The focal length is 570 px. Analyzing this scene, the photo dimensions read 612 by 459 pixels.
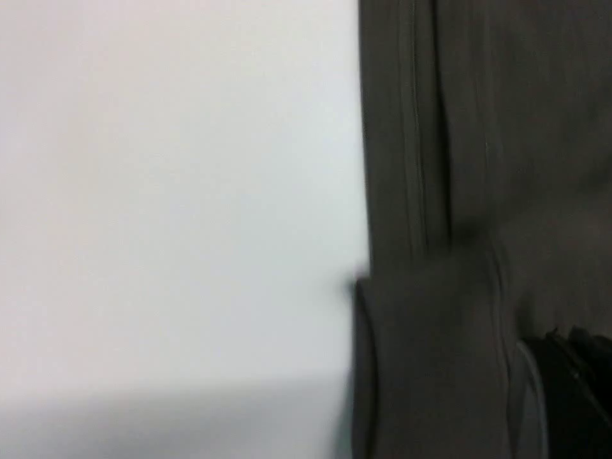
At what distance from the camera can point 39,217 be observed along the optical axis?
21.8 centimetres

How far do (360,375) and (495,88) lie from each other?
0.452 feet

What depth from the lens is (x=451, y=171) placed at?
235 mm

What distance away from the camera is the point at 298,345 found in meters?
0.22

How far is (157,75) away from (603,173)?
0.20 meters

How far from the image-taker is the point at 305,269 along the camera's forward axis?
22.5 centimetres

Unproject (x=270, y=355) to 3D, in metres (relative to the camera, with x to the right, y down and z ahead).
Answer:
(-0.014, 0.048, 0.222)

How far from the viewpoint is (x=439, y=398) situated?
229mm

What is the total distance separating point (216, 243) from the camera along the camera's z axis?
0.22 metres

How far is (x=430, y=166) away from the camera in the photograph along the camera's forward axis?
0.23 meters

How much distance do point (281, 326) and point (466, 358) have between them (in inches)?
3.02

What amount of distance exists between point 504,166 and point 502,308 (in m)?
0.06

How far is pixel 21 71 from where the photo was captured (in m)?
0.22

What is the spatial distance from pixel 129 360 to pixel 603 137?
0.22 meters

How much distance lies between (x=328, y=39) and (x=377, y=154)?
0.163ft

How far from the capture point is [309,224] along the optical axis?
0.742ft

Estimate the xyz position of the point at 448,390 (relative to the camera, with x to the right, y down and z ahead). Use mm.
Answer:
(58, 65, 230)

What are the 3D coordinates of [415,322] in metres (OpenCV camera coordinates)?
(0.044, 0.037, 0.229)
